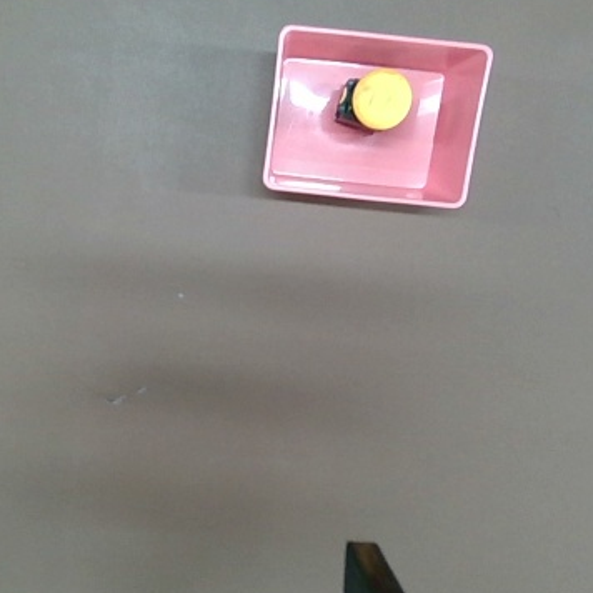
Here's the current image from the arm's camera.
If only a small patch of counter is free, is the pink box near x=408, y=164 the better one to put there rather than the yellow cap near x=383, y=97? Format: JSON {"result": "no"}
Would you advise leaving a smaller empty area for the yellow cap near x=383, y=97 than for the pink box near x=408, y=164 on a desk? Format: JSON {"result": "yes"}
